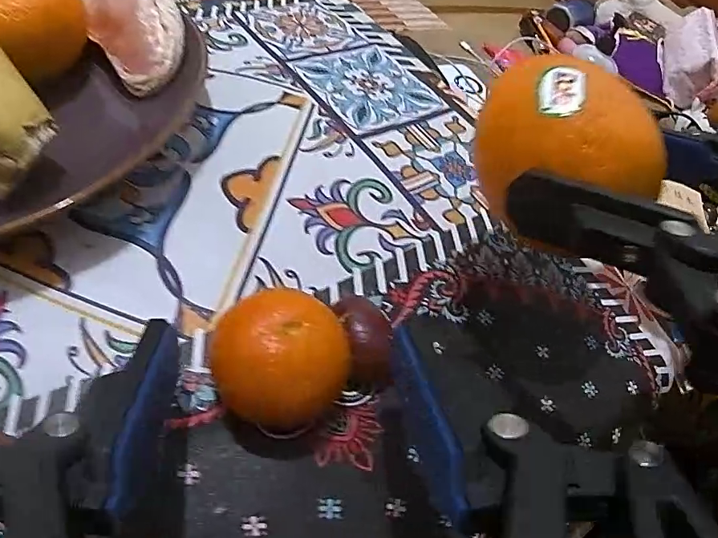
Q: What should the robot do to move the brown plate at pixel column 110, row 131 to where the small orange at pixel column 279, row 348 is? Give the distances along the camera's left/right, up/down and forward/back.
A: 0.070m to the right, 0.064m down, 0.075m back
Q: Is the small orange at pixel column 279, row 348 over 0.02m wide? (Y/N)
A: Y
